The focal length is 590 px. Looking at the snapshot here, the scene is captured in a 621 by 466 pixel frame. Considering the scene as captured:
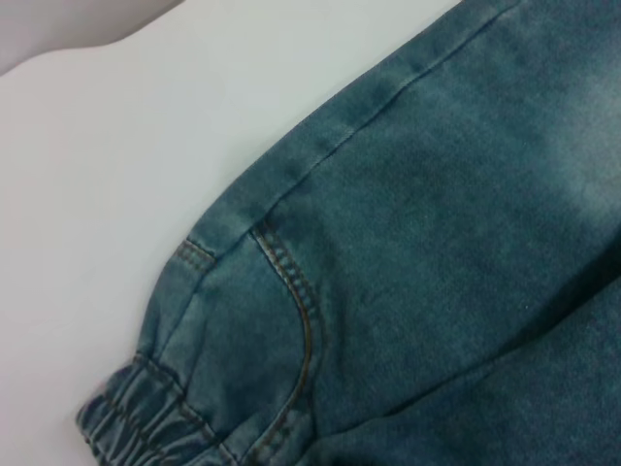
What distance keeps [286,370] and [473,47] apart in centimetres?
18.7

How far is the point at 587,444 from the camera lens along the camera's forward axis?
0.242 meters

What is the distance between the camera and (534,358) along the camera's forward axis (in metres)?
0.250

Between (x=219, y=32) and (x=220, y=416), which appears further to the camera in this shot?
(x=219, y=32)

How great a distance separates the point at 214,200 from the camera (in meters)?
0.301

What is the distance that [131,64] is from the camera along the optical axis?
1.082ft

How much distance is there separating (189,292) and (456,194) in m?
0.136

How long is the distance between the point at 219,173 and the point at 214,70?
0.061m

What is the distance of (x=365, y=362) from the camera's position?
0.265m

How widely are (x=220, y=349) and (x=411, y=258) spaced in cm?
9.8

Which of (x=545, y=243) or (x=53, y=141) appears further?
(x=53, y=141)

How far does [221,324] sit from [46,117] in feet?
0.510

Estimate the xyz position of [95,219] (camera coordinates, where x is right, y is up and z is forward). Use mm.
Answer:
(-107, 8, 305)

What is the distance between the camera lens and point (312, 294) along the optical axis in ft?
0.911

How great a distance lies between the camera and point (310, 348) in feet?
0.890

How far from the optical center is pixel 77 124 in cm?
32.2

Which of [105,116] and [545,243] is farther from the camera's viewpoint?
[105,116]

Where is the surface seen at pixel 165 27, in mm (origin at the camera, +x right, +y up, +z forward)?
(-78, 117, 335)

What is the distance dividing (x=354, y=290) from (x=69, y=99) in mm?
190

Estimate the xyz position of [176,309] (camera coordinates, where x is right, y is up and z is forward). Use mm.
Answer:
(-60, -35, 279)

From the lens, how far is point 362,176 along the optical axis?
0.955 feet
